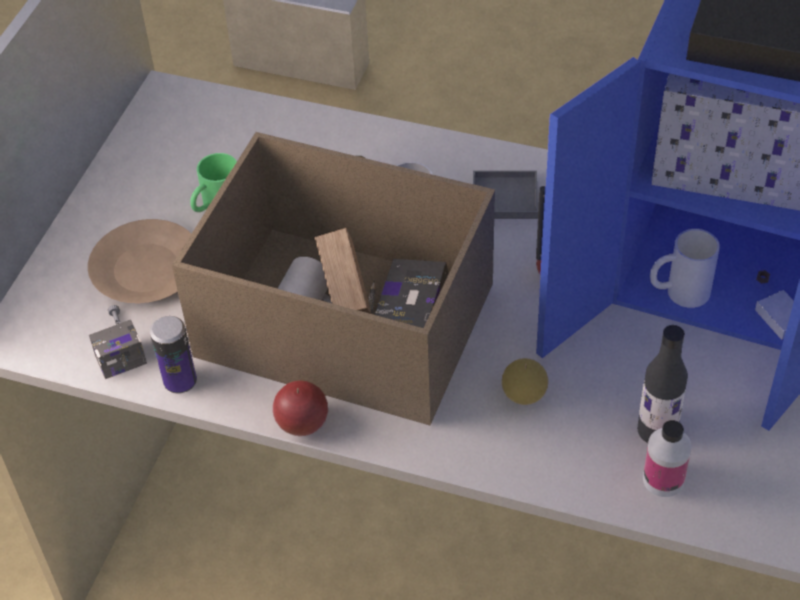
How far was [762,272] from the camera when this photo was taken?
7.817 feet

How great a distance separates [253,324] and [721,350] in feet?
2.396

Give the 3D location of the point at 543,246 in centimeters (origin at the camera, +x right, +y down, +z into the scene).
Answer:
(20.6, -7.7, 212.0)

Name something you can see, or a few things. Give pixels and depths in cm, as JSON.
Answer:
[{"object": "bottle", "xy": [663, 384], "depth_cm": 208.8}, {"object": "mug", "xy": [690, 268], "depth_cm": 228.4}]

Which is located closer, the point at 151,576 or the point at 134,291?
the point at 134,291

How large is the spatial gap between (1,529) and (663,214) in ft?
5.224

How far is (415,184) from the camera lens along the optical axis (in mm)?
2287

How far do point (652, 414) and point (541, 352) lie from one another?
0.229 metres

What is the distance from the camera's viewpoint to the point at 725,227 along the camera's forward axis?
2461mm

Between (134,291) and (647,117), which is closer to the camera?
(647,117)

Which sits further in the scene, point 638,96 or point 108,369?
point 108,369

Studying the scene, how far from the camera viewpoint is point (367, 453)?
2.206 metres

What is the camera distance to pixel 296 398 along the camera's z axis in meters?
2.181

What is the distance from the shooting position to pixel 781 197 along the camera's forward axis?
2.130 meters

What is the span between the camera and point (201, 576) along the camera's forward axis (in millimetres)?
3067

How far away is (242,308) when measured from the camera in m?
2.184

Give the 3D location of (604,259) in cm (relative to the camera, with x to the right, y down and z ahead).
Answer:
(31.3, -6.2, 225.9)

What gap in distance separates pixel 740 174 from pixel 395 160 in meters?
0.699
